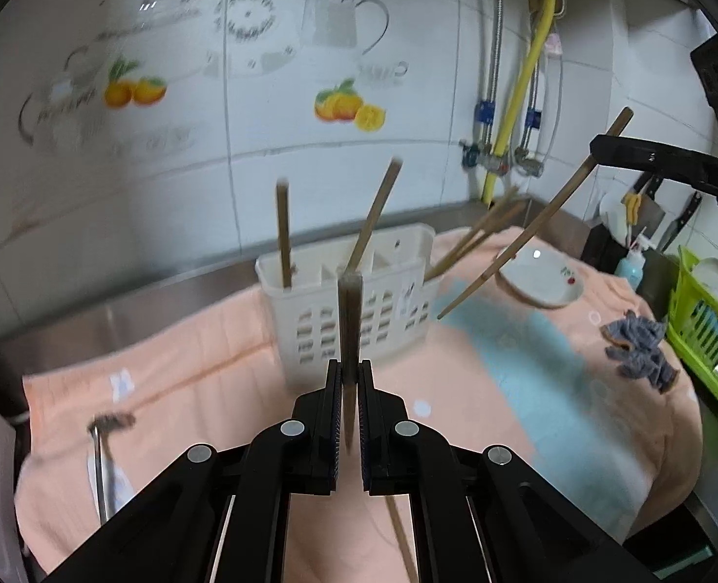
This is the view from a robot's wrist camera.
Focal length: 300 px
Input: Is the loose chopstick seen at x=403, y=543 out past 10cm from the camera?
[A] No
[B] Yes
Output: [B]
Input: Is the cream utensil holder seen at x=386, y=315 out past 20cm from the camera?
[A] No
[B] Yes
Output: [B]
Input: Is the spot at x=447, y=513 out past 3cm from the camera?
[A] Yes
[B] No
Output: [A]
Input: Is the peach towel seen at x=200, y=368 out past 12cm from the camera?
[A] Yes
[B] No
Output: [A]
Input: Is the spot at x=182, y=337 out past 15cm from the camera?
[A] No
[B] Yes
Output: [B]
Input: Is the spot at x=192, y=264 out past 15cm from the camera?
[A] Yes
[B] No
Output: [A]
